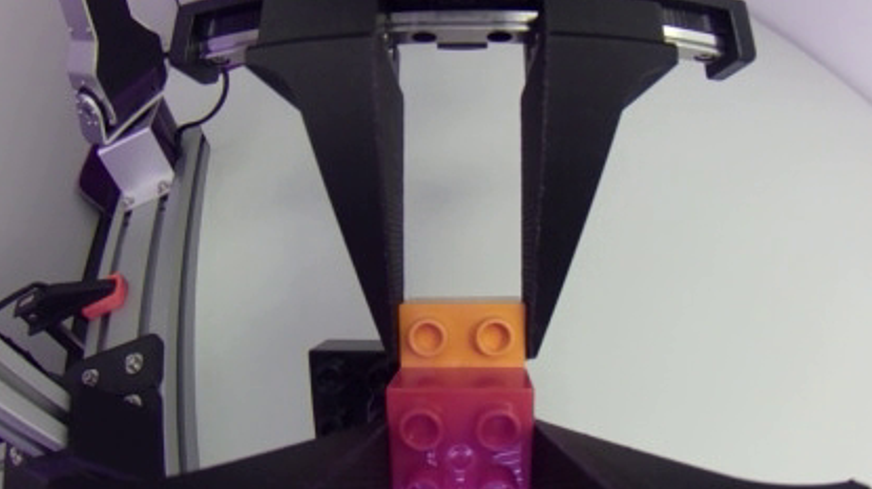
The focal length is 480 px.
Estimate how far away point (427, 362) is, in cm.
11.2
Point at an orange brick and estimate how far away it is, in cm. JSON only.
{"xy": [459, 332], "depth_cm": 11.3}
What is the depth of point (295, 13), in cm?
9.2
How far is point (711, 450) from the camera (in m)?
0.239
